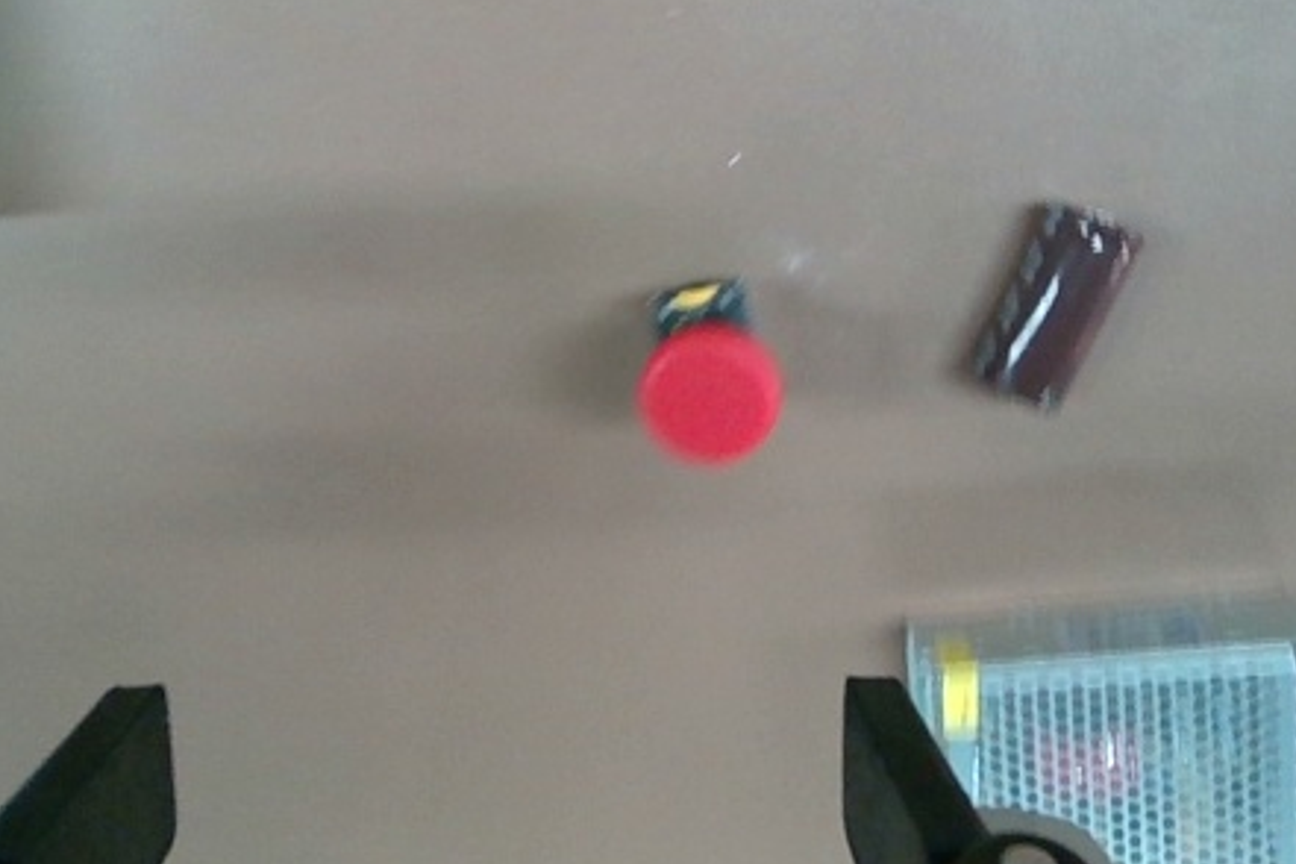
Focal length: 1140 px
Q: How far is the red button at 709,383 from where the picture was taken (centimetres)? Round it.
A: approx. 31 centimetres
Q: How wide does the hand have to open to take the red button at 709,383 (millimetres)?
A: approx. 38 millimetres
